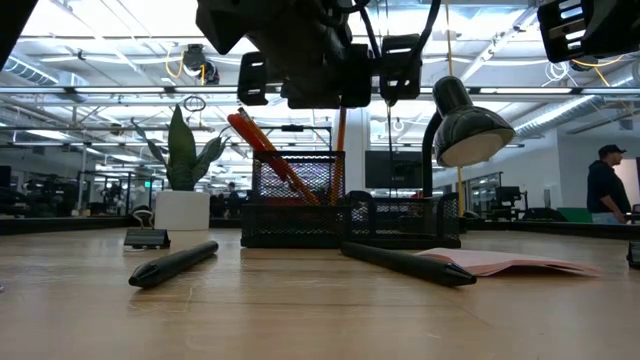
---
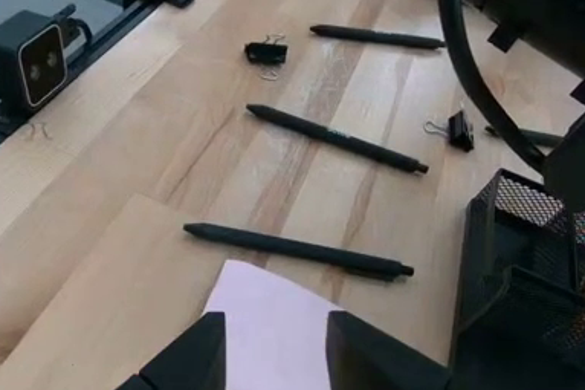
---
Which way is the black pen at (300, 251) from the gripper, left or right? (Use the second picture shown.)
right
